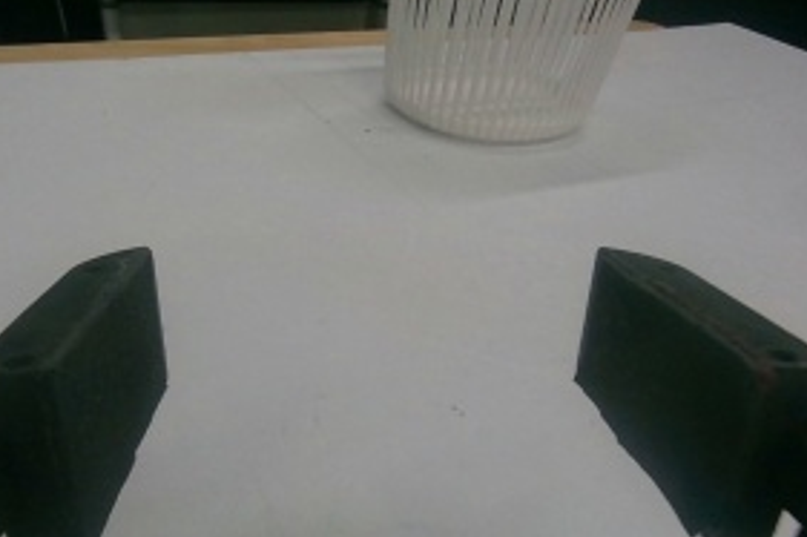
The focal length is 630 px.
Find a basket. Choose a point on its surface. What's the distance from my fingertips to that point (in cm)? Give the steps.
Where the fingertips would meet: at (369, 303), depth ≈ 10.8 cm
Basket: at (509, 58), depth ≈ 30.7 cm
Ahead = object depth - fingertip depth = 30.7 - 10.8 = 19.9 cm
Right of the fingertips ≈ 7.8 cm
Down from the fingertips ≈ -13.0 cm
Distance = √(ahead² + right² + down²) = √(19.9² + 7.8² + (-13.0)²) = 25.0 cm
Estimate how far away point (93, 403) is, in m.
0.08
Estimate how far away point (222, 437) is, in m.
0.17
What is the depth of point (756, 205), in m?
0.33
